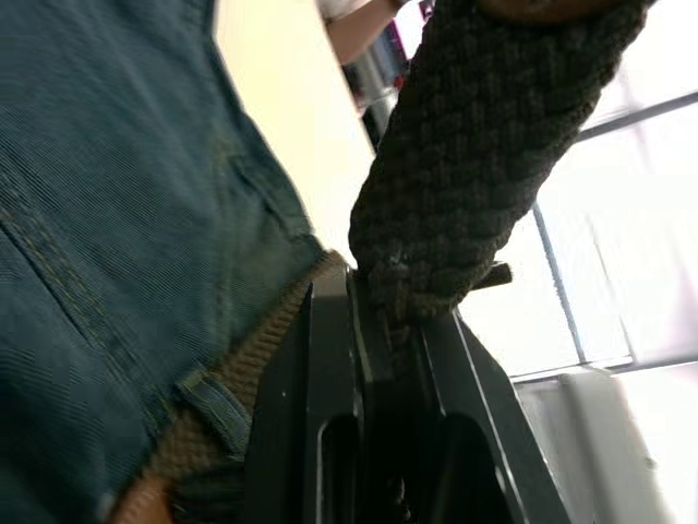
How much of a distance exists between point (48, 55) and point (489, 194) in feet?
0.460

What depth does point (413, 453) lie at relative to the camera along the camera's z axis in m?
0.064

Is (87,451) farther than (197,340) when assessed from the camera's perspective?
No

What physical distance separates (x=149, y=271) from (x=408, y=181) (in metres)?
0.106

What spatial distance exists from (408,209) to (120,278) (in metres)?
0.102

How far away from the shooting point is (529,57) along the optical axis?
0.197 ft

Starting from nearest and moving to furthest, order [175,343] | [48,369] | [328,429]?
[328,429], [48,369], [175,343]

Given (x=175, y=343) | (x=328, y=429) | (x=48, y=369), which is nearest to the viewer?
(x=328, y=429)

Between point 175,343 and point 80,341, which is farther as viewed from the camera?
point 175,343

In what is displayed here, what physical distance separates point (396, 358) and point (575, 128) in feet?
0.139

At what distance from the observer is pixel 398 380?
0.064 meters

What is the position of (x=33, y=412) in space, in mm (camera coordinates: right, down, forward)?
(-72, 35, 97)

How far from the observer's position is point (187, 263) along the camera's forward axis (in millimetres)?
158

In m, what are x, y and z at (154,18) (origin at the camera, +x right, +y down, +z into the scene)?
(-0.082, -0.102, 0.180)

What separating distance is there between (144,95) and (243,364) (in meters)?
0.109

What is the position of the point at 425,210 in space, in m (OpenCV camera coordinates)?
(0.012, -0.008, 0.068)

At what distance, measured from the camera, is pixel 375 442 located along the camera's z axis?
2.49 inches

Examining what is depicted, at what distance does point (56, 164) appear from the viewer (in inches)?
4.83

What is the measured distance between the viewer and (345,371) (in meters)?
0.061

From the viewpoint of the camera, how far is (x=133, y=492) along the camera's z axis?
0.114 meters

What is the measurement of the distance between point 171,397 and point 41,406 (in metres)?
0.040

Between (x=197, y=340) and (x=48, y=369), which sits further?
(x=197, y=340)

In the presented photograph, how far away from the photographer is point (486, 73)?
0.063m
